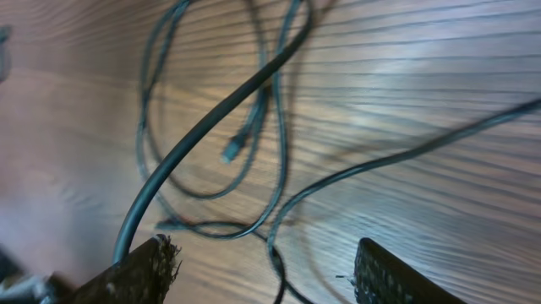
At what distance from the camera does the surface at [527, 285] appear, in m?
About 0.145m.

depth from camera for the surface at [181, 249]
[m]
It's about 0.293m away.

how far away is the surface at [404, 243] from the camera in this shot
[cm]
Roughly 17.3cm.

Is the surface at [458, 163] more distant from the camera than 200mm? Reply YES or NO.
NO

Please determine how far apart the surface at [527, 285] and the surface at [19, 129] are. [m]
Estimated: 0.646m.

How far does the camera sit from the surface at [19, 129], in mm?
The depth is 457mm.

